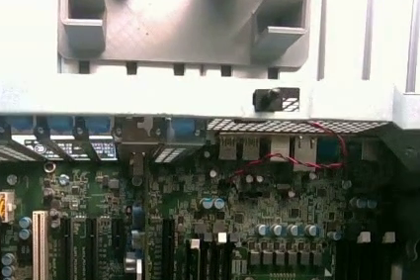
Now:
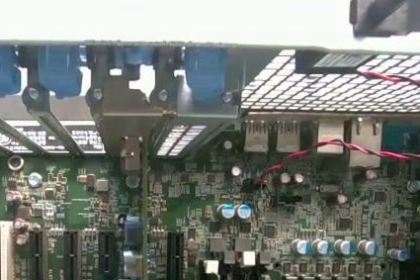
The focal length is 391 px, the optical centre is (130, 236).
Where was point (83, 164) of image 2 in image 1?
[100, 168]
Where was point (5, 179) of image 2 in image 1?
[42, 179]
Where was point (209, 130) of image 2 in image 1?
[188, 149]
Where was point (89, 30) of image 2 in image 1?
[119, 109]
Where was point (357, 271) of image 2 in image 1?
[304, 248]
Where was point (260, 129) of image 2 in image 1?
[230, 143]
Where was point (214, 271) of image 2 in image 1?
[197, 247]
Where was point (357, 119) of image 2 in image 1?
[298, 137]
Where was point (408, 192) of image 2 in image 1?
[342, 189]
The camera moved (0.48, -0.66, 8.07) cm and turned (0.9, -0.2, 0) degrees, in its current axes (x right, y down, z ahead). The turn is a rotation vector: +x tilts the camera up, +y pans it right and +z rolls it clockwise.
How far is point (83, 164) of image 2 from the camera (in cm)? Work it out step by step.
Same point in image 1: (100, 168)
Lens distortion: small
Corrected for the turn = (100, 168) rotated by (-0.9, 0.2, 0) degrees = (101, 174)
Shift in x = 101 - 83 = 18 px
Pixels from centre = 101 - 130 = -29 px
Depth = (focal length * move right - pixels from centre * move ahead) / shift = (391 * 0.48 - (-29) * 8.07) / 18 = (187.68 - (-234.03)) / 18 = 421.71 / 18 = 23.4 cm
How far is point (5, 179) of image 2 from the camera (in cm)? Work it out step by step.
Same point in image 1: (42, 179)
Lens distortion: small
Corrected for the turn = (42, 179) rotated by (-0.9, 0.2, 0) degrees = (44, 185)
Shift in x = 44 - 5 = 39 px
Pixels from centre = 44 - 130 = -86 px
Depth = (focal length * move right - pixels from centre * move ahead) / shift = (391 * 0.48 - (-86) * 8.07) / 39 = (187.68 - (-694.02)) / 39 = 881.7 / 39 = 22.6 cm
